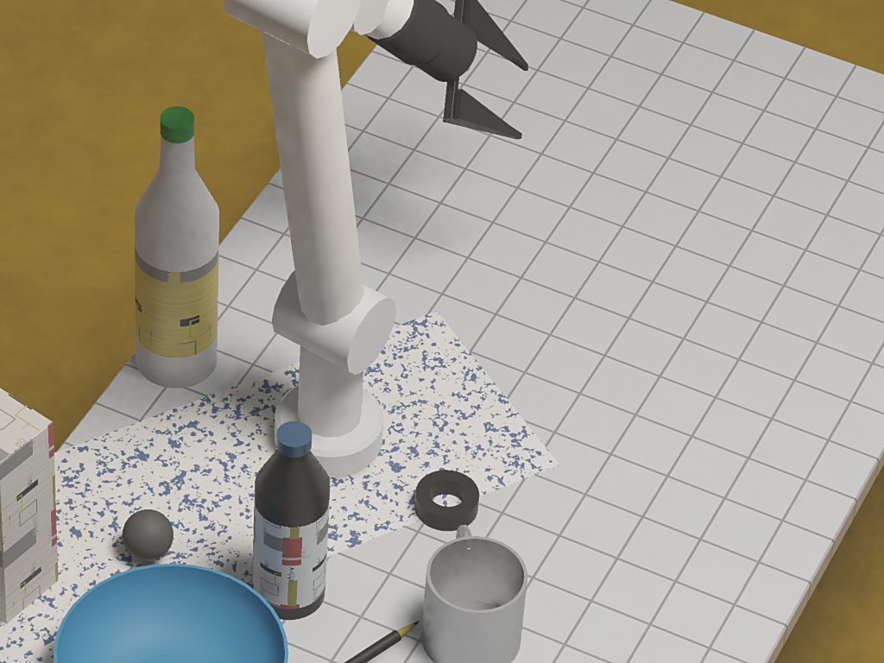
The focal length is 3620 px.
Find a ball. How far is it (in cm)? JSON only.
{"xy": [148, 534], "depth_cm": 316.3}
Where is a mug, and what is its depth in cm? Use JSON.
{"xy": [474, 601], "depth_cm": 317.7}
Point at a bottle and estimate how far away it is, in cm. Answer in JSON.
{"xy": [291, 526], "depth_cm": 306.9}
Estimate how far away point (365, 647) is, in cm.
313.8
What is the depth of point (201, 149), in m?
4.53
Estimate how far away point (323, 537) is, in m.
3.10
